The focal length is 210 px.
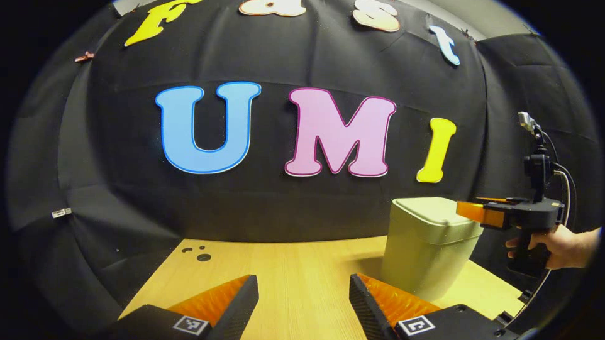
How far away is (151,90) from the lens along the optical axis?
455 millimetres

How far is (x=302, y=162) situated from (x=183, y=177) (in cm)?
38.1

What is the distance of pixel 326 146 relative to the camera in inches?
24.18

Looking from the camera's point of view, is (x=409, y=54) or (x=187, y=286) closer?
(x=187, y=286)

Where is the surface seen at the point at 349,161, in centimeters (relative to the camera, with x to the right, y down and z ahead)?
(15.3, -3.4, 64.5)

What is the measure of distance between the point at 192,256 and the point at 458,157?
1203mm

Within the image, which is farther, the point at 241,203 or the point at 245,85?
the point at 241,203

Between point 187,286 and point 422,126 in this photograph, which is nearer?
point 187,286

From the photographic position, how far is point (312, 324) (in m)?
0.33

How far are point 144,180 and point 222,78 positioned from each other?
44.0cm

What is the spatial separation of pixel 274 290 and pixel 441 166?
32.51 inches

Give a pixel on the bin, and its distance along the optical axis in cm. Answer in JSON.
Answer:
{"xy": [428, 247], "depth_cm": 31.7}

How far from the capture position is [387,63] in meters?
0.58

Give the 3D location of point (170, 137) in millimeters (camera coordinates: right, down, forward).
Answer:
(-389, -119, 501)

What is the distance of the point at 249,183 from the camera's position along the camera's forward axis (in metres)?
0.61

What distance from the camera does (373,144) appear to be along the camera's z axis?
638mm

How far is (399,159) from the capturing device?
670mm

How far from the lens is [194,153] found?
53.2cm

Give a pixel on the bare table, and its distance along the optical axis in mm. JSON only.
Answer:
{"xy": [299, 271], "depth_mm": 557}
